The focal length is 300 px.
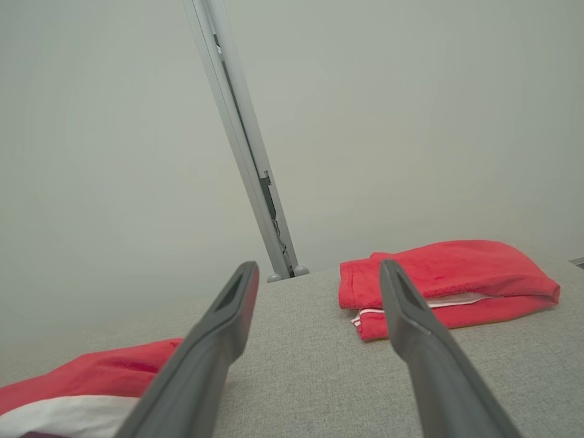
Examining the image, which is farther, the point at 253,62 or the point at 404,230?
the point at 404,230

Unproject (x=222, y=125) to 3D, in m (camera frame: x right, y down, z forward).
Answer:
(-0.151, -0.206, 0.670)

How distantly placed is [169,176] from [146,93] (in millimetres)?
178

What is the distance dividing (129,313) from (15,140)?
480 millimetres

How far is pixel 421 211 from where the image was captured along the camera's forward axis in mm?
721

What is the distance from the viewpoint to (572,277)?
11.64 inches

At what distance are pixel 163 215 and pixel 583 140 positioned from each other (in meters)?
1.014

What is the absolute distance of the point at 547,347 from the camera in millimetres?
228

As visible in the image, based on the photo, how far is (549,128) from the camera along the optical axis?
0.637 meters

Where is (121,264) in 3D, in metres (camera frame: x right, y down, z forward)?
(-0.421, 0.113, 0.773)

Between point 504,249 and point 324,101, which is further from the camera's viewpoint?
point 324,101

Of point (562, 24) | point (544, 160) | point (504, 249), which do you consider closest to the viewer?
point (504, 249)

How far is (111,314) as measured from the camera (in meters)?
0.818

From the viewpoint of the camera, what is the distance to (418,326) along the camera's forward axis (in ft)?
0.241

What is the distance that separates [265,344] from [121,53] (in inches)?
25.29

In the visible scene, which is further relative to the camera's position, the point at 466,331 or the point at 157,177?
the point at 157,177

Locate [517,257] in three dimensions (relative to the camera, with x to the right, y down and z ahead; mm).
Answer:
(256, 43, 319)

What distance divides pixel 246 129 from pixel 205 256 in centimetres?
32.7

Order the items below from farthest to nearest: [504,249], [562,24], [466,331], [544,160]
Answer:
1. [544,160]
2. [562,24]
3. [504,249]
4. [466,331]

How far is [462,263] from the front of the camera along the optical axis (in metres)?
0.338

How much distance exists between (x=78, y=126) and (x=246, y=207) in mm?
398

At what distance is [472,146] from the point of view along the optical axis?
0.661 m

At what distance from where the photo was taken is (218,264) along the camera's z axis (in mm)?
773
